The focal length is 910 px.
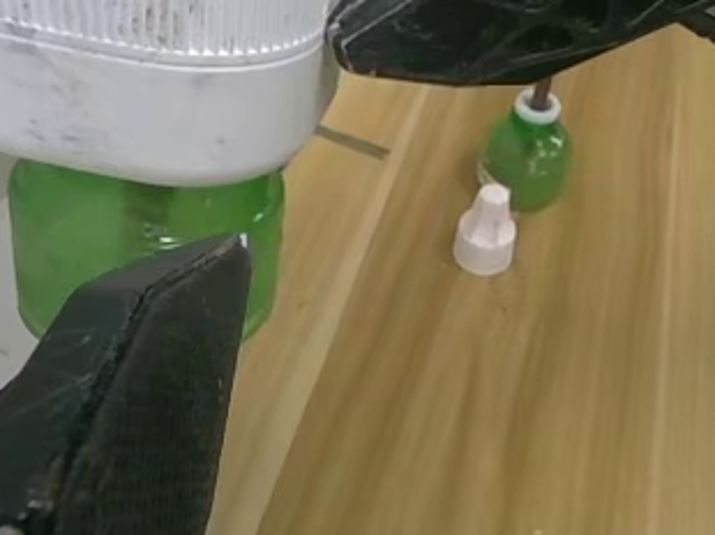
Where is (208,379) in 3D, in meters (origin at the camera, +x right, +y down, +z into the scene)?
(-0.014, 0.010, 0.090)

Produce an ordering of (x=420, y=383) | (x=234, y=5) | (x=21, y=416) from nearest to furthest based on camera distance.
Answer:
1. (x=21, y=416)
2. (x=234, y=5)
3. (x=420, y=383)

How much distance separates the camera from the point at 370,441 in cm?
35.9

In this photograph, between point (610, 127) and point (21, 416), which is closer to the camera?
point (21, 416)

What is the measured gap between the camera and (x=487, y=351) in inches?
15.24

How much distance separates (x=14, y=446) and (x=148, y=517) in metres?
0.013

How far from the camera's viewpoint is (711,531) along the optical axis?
1.089ft

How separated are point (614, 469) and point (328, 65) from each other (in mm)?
268

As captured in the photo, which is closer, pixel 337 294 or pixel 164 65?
pixel 164 65

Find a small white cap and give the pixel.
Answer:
[487, 231]

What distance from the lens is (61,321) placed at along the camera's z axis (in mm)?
79

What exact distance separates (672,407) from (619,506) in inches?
2.06

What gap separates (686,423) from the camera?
362 millimetres

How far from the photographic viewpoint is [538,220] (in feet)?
1.440

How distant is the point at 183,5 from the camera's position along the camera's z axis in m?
0.105

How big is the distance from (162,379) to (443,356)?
12.30 inches

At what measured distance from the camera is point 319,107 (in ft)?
0.420

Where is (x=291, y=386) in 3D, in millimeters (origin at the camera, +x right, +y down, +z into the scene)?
(-26, 46, 377)

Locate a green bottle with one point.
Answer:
[144,243]
